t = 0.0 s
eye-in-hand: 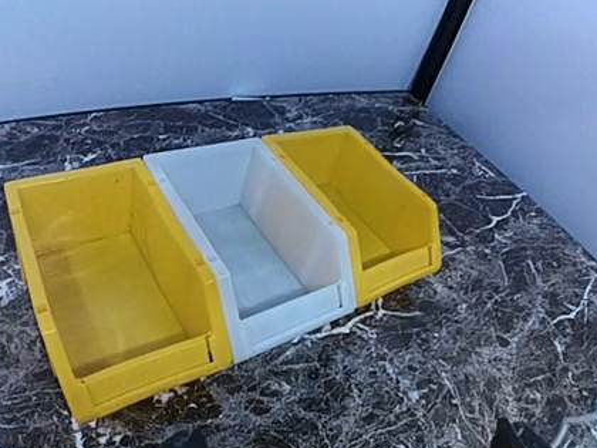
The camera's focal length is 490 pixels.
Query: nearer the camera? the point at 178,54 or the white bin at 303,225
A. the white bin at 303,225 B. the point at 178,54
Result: A.
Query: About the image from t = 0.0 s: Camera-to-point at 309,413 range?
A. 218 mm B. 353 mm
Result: B.
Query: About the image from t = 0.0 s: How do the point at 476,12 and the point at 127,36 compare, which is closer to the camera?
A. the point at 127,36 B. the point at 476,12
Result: A.
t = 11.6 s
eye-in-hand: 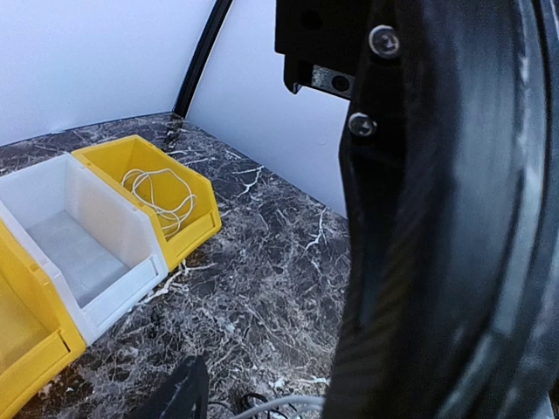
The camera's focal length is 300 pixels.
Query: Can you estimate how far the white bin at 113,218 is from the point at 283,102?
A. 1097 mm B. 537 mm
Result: B.
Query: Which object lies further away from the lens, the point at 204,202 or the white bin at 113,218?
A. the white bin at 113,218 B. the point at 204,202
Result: B.
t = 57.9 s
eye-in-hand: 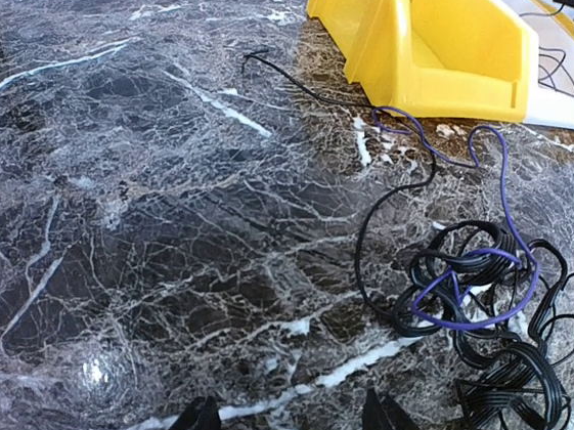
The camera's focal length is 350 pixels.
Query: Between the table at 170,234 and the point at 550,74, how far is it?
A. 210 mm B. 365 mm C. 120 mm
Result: B.
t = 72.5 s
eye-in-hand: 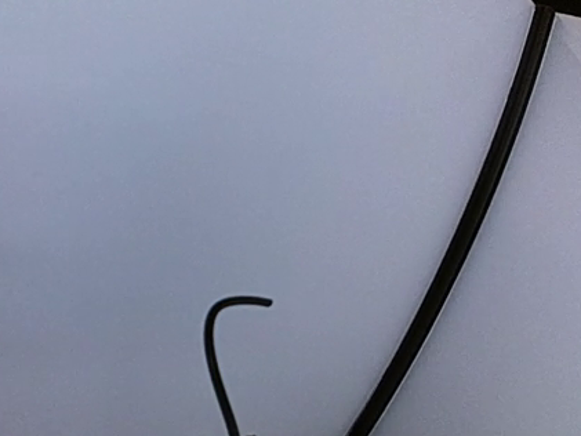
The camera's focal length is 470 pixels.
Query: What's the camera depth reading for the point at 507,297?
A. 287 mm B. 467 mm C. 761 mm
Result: C.
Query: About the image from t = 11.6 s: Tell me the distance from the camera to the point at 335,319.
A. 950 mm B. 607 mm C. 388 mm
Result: C.
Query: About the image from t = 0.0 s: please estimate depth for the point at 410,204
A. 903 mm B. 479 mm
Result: B.
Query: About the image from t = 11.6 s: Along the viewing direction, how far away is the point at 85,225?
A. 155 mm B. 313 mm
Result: B.
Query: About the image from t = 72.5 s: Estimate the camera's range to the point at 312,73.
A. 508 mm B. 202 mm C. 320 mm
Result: A.
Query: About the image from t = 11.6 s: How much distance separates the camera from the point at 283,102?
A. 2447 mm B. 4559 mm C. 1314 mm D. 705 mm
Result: D.
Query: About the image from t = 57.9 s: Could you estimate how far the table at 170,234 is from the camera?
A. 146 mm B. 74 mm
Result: A.
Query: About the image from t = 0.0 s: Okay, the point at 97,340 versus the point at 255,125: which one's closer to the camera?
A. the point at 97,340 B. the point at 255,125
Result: A.
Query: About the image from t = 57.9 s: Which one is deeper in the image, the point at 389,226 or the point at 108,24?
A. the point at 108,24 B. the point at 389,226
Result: A.
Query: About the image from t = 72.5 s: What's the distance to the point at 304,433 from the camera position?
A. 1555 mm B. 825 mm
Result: B.
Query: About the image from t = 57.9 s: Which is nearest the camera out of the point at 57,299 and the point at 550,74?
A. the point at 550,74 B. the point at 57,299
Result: B.
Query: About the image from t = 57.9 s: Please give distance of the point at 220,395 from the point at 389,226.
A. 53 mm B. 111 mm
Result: B.
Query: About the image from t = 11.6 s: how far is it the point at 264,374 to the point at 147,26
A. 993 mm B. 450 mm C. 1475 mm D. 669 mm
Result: D.
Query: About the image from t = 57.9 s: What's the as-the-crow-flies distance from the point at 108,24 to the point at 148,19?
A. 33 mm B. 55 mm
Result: A.
